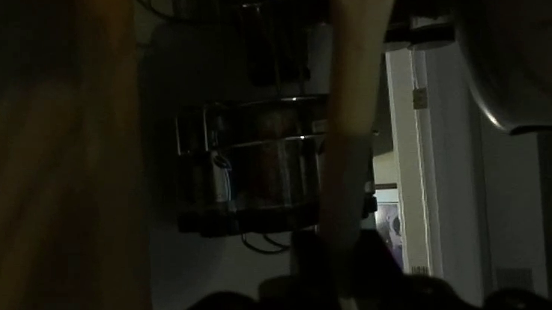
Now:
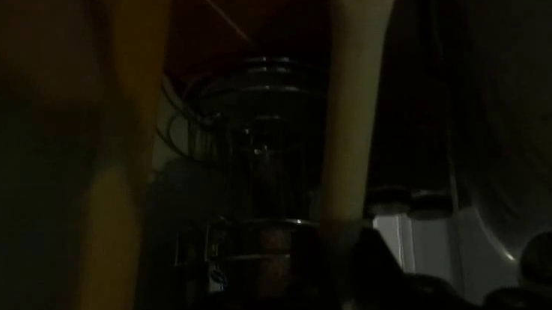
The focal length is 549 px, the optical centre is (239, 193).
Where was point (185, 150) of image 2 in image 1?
[170, 12]
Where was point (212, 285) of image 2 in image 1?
[216, 171]
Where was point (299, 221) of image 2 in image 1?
[295, 96]
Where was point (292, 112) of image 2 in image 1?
out of view
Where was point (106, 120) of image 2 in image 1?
[84, 63]
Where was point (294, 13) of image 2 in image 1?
out of view
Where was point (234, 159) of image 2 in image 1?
[223, 13]
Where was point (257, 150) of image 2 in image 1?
[246, 5]
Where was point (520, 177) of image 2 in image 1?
[509, 71]
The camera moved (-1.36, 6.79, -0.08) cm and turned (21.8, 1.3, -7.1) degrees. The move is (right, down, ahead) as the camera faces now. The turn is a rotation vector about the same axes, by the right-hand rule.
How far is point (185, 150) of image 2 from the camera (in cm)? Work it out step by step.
Match in image 1: (170, 12)
Lens distortion: small
Without the rotation = (170, 12) rotated by (-21.8, -1.3, 7.1) degrees = (170, 219)
Disparity in y = 219 − 150 = 69 px
Pixels from centre = 219 − 193 = 26 px
Depth = (focal length × move down − pixels from centre × move ahead) / disparity = (549 × 6.79 − 26 × (-0.08)) / 69 = (3727.71 − (-2.08)) / 69 = 3729.79 / 69 = 54.1 cm
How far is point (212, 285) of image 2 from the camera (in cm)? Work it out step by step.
Match in image 1: (216, 171)
Lens distortion: small
Without the rotation = (216, 171) rotated by (-21.8, -1.3, 7.1) degrees = (191, 383)
Disparity in y = 383 − 285 = 98 px
Pixels from centre = 383 − 193 = 190 px
Depth = (focal length × move down − pixels from centre × move ahead) / disparity = (549 × 6.79 − 190 × (-0.08)) / 98 = (3727.71 − (-15.2)) / 98 = 3742.91 / 98 = 38.2 cm
